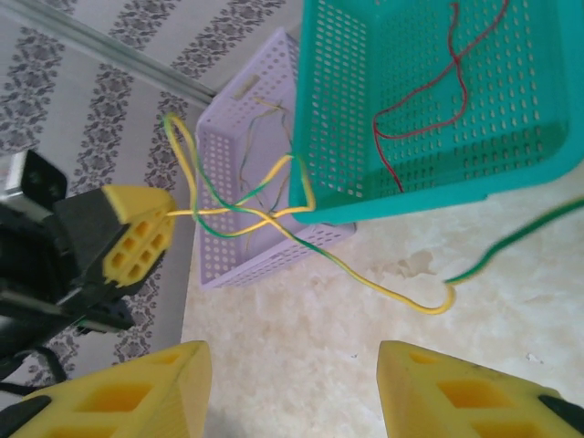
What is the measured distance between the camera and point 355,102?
0.453 metres

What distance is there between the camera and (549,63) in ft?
1.034

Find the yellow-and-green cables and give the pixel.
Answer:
[274,222]

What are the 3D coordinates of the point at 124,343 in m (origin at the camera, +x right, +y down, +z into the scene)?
(-0.332, 0.239, 0.706)

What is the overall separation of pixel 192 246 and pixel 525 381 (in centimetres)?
81.2

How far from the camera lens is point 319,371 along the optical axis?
0.441 metres

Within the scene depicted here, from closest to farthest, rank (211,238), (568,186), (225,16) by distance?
(568,186), (211,238), (225,16)

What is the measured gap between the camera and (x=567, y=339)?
272 millimetres

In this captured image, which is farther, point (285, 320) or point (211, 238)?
point (211, 238)

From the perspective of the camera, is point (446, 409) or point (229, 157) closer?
point (446, 409)

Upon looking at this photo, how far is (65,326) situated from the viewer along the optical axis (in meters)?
0.213

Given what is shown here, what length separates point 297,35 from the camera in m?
0.658

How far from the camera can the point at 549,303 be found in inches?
11.20

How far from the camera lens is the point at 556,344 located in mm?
276

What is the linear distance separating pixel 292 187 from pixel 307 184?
1.9 centimetres

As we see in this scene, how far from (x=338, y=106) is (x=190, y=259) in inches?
21.10

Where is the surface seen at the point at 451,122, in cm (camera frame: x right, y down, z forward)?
(16.8, -10.6, 37.8)

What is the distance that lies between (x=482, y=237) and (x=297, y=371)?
0.927ft
